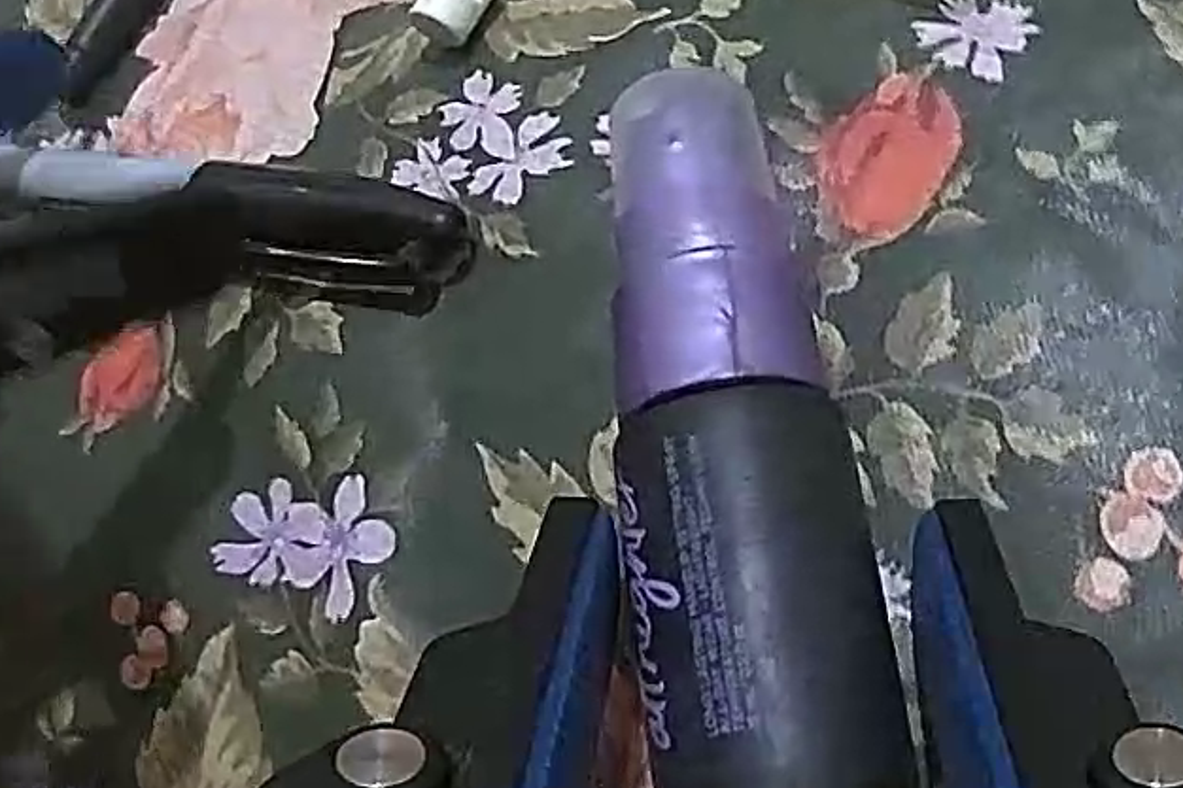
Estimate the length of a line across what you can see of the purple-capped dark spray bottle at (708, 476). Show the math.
Physical span ~ 2.3 cm
Endpoints: (617, 490), (854, 455)
Span in pixels = sqrt((854 - 617)**2 + (490 - 455)**2) = 240 px
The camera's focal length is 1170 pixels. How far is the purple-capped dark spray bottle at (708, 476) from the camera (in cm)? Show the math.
Depth = focal length * physical span / span in pixels = 1170 * 2.3 / 240 = 11.2 cm
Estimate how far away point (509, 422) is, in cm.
14.6
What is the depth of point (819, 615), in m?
0.099
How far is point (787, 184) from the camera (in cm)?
14.9
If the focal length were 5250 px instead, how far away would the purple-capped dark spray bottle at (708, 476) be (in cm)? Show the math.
Depth = focal length * physical span / span in pixels = 5250 * 2.3 / 240 = 50.3 cm
